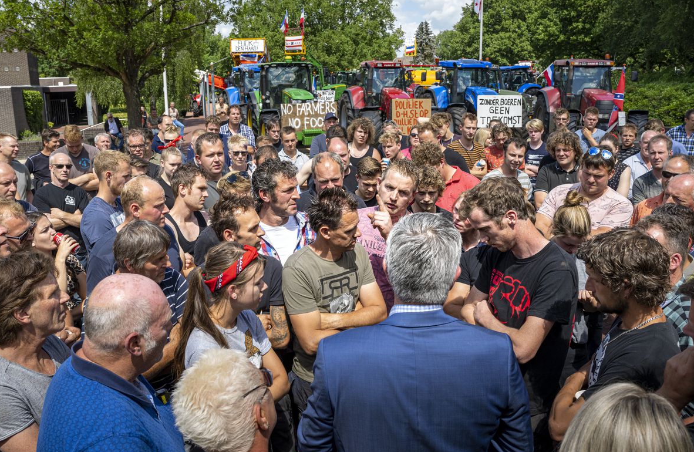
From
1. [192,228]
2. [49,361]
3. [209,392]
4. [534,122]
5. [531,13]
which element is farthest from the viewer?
[531,13]

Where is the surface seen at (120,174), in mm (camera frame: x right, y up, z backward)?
(-1928, 437, -4835)

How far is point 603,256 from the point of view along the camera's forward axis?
2.43 meters

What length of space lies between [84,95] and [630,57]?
118ft

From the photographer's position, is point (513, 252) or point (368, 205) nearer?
point (513, 252)

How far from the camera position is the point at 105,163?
4894 mm

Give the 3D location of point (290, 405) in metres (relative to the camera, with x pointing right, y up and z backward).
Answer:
(-0.33, -1.04, -3.30)

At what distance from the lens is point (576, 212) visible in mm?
3712

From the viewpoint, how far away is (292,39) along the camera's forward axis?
1080 inches

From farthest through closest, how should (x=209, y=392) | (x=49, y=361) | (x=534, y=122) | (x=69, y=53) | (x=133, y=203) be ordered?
(x=69, y=53) → (x=534, y=122) → (x=133, y=203) → (x=49, y=361) → (x=209, y=392)

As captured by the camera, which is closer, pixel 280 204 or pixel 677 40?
pixel 280 204

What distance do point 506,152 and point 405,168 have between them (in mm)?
2514

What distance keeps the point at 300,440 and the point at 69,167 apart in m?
4.81

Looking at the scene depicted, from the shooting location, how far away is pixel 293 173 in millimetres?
4223

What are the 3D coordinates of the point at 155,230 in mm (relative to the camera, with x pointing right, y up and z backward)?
(-1085, -25, -3229)

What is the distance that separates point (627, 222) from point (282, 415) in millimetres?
3189

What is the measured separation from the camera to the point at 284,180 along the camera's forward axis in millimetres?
4075

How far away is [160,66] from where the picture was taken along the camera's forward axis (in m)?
17.5

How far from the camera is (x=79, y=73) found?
61.0ft

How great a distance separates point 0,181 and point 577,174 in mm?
5602

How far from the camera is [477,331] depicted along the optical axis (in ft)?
6.65

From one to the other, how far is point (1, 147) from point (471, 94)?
12.6 m

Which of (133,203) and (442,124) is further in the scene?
(442,124)
